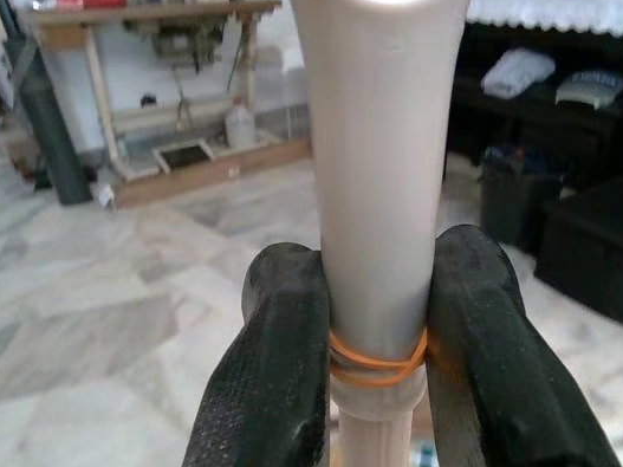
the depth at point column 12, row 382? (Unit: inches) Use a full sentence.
From where the picture was taken, point column 12, row 382 is about 46.4 in away.
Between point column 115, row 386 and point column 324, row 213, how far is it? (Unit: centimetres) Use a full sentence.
The 3D distance between point column 324, row 213 and point column 115, row 386 comes to 121.2 cm.
